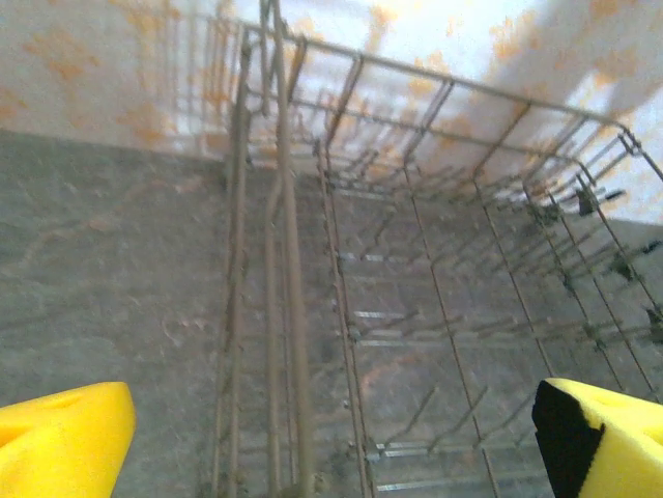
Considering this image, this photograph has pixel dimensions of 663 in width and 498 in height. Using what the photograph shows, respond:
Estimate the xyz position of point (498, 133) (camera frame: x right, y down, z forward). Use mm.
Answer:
(222, -150, 522)

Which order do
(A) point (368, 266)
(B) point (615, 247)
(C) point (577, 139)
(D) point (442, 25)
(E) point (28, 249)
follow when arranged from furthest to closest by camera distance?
1. (B) point (615, 247)
2. (C) point (577, 139)
3. (A) point (368, 266)
4. (D) point (442, 25)
5. (E) point (28, 249)

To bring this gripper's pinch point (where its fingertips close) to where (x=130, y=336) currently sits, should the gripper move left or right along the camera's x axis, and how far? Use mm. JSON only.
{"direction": "left", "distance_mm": 168}

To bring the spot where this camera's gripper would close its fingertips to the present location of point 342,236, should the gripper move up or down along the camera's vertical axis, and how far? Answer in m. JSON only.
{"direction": "up", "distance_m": 0.051}

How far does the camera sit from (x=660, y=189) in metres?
0.662

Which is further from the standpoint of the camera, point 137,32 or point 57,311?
point 137,32

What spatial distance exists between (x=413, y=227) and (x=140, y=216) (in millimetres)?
326

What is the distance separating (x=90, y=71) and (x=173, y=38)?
9.0 cm

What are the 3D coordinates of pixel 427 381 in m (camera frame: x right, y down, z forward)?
(0.101, 0.131, 0.407)

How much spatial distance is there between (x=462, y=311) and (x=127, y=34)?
445 millimetres

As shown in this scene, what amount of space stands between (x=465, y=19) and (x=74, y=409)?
17.69 inches

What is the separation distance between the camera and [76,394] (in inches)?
3.29

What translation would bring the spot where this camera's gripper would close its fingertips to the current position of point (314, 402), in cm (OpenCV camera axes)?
(-1.2, 10.0, 26.6)

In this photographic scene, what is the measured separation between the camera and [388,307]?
0.446 metres

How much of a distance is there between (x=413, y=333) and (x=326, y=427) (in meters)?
0.142

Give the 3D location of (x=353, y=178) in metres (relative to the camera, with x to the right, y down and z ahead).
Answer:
(0.037, -0.095, 0.548)

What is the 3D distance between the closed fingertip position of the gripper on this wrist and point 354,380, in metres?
0.303

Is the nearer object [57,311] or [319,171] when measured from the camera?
[57,311]

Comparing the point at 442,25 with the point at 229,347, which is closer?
the point at 229,347

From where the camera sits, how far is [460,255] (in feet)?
1.735

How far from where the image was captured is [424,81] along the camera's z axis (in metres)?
0.447

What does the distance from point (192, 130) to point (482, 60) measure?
0.327 metres

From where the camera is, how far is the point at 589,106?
0.505 metres

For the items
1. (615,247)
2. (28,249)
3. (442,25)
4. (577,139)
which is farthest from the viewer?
(615,247)

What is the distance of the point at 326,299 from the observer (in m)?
0.428

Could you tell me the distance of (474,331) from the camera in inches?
18.20

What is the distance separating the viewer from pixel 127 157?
45.5 cm
